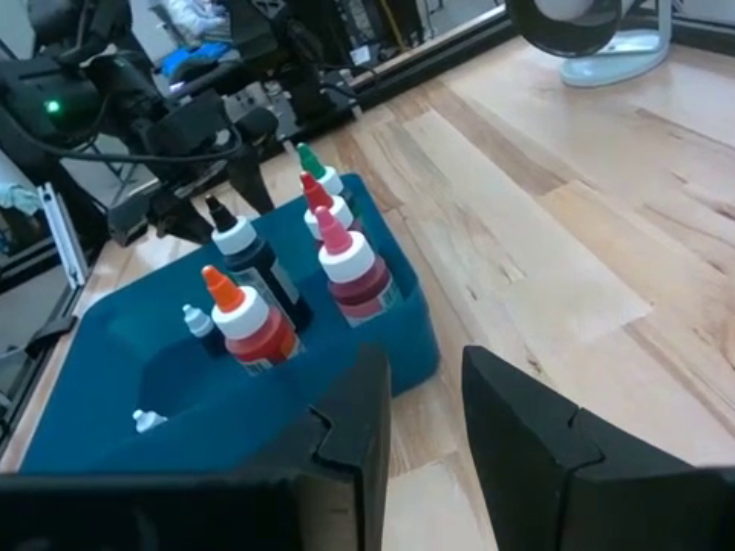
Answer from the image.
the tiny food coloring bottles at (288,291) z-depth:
36cm
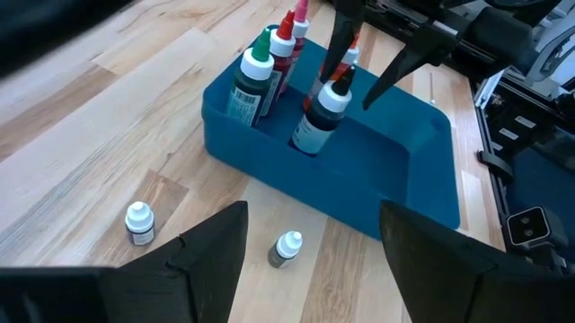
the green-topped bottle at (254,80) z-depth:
25cm
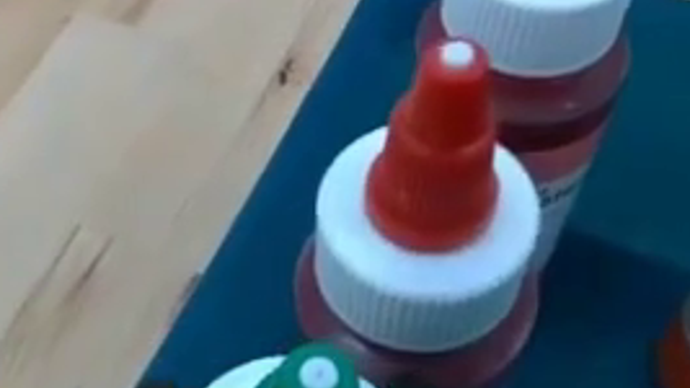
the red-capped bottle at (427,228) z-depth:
10cm
